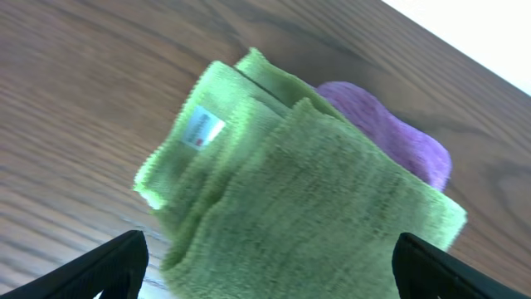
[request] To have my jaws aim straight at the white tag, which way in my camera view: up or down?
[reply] Up
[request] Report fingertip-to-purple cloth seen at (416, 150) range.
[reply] 14.6 cm
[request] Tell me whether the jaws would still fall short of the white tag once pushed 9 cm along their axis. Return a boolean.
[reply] False
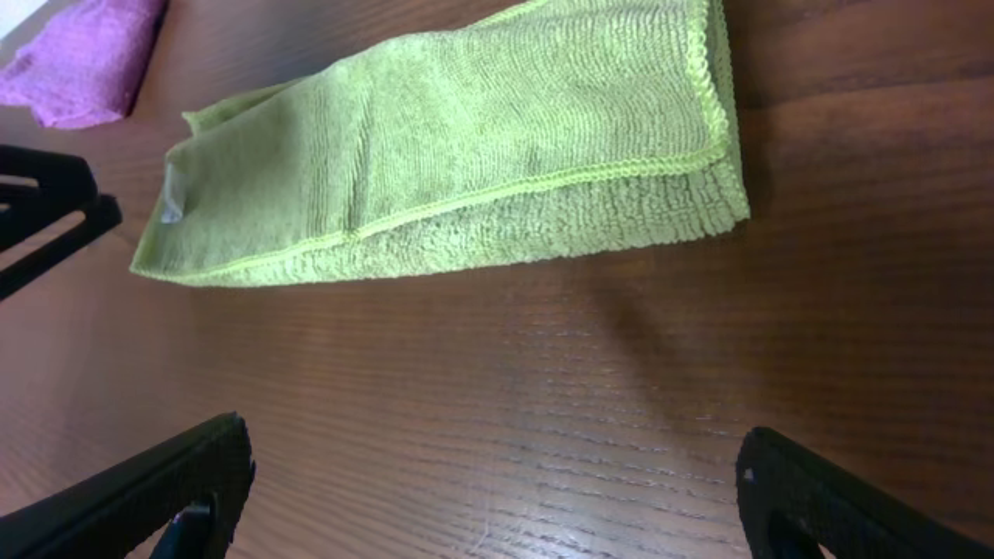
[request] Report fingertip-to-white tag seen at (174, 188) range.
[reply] 26.4 cm
